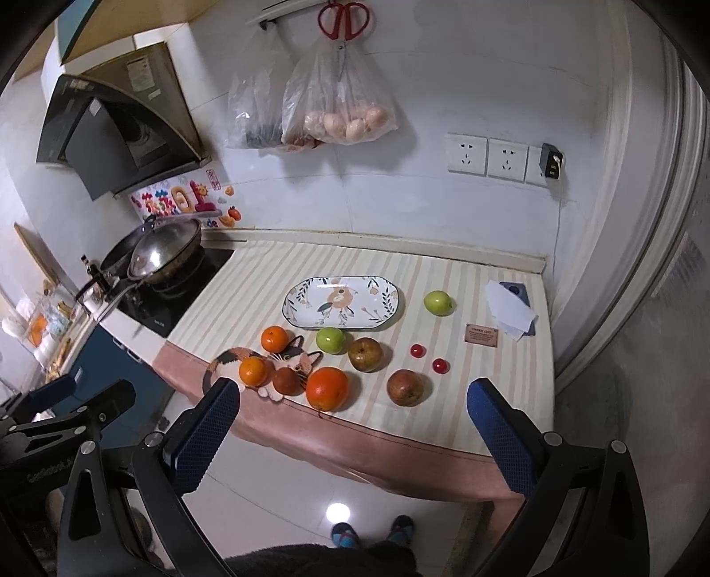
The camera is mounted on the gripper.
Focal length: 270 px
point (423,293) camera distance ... 0.64 meters
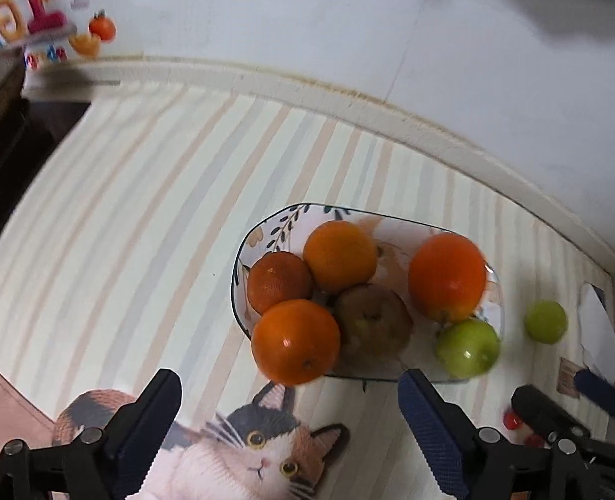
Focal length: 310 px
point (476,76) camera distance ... 0.27 meters
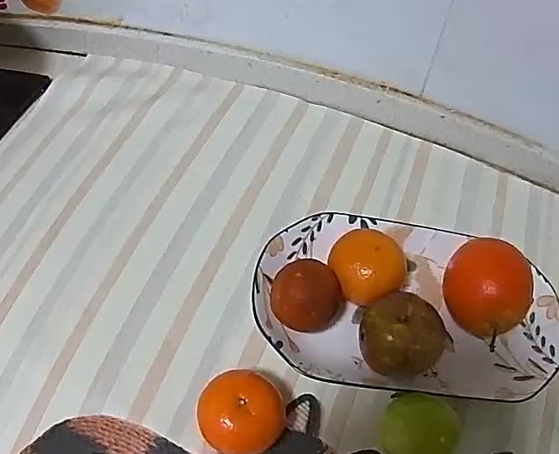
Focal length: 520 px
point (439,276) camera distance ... 0.44 meters
